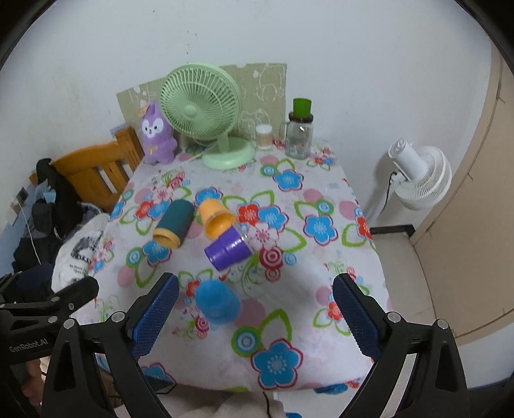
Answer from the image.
Question: Excluding the object nearer the left edge of the view, which one remains, the purple cup at pixel 229,250 or the white fan?
Options: the purple cup | the white fan
Answer: the white fan

Question: With the origin at the purple plush toy and x increasing to the left in the image, is the white fan's x coordinate negative or positive?
Options: negative | positive
Answer: negative

Question: If the purple cup at pixel 229,250 were picked up and set down right beside the purple plush toy, would it have moved mostly away from the camera or toward the camera?
Options: away from the camera | toward the camera
Answer: away from the camera

Question: Suppose the image is rotated 180 degrees. Which of the white fan or the purple cup at pixel 229,250 would end up nearer the bottom edge?
Options: the purple cup | the white fan
Answer: the white fan

